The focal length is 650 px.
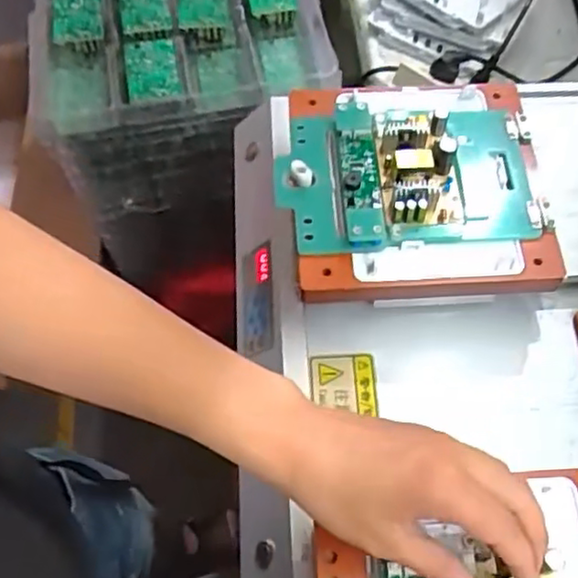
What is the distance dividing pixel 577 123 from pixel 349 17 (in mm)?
446

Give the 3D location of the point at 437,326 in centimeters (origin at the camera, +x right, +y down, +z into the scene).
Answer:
(12.5, 3.1, 54.2)

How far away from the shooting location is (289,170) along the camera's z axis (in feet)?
1.717

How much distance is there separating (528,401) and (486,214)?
0.490 ft

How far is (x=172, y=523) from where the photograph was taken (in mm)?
1310

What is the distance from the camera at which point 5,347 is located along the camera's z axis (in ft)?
1.150

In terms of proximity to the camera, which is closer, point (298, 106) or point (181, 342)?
point (181, 342)

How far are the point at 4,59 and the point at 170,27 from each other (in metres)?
0.857

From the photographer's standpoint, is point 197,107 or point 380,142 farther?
point 197,107

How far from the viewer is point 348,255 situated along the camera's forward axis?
19.32 inches

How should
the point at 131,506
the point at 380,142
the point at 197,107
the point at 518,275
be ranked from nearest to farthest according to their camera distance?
the point at 518,275, the point at 380,142, the point at 131,506, the point at 197,107

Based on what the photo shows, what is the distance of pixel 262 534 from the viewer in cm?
47.1

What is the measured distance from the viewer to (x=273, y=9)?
2.857 feet

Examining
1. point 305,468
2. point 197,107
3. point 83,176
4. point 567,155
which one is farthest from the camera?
point 83,176

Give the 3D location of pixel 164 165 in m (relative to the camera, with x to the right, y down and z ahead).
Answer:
(-0.165, -0.162, 0.900)

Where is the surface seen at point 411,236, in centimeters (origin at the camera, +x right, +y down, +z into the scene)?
(9.2, -3.9, 49.3)

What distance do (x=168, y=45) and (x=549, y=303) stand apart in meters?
0.558

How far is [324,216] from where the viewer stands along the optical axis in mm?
509

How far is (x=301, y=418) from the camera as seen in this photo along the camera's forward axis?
35.1cm

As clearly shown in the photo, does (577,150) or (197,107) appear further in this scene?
(197,107)

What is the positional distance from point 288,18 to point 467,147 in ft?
1.447

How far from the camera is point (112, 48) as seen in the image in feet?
2.801

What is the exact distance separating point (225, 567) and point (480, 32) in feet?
3.479
